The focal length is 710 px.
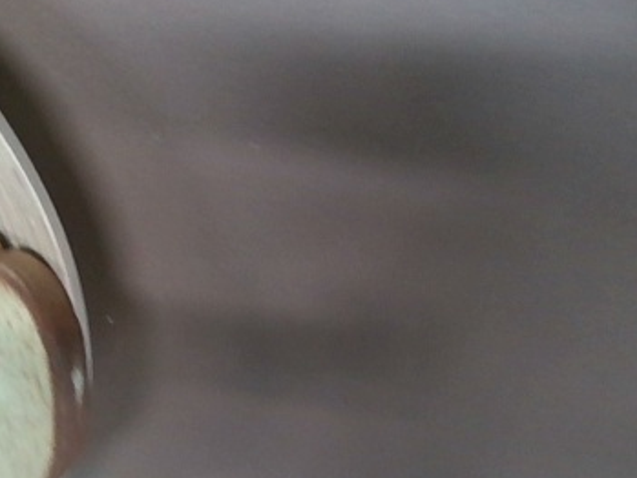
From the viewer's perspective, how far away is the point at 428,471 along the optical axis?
0.946 ft

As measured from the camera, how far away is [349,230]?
261mm

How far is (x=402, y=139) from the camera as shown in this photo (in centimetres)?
24.9

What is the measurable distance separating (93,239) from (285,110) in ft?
0.302

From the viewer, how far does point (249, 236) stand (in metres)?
0.266

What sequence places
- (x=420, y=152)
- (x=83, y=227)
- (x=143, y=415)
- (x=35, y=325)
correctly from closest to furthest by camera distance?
(x=35, y=325), (x=420, y=152), (x=83, y=227), (x=143, y=415)

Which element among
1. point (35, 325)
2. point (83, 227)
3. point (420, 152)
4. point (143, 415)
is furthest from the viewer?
point (143, 415)

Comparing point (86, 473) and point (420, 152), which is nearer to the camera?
point (420, 152)

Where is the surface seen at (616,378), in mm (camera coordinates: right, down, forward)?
(108, 51, 267)

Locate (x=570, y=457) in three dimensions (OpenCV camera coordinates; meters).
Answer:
(0.097, 0.085, 0.279)

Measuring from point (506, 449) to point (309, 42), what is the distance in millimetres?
171

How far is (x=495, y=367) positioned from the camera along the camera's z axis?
271 mm

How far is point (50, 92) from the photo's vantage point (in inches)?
10.18

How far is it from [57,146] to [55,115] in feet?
0.038

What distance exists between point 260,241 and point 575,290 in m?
0.113

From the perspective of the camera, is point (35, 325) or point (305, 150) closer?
point (35, 325)

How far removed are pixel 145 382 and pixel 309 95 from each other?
137 mm

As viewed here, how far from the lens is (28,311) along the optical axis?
0.227 metres

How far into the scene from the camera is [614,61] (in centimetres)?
23.5

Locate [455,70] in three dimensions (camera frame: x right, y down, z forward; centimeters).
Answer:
(4.3, -5.4, 24.1)

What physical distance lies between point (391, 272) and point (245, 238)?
0.182 feet

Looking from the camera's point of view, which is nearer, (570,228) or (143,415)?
(570,228)

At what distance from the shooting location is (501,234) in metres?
0.255
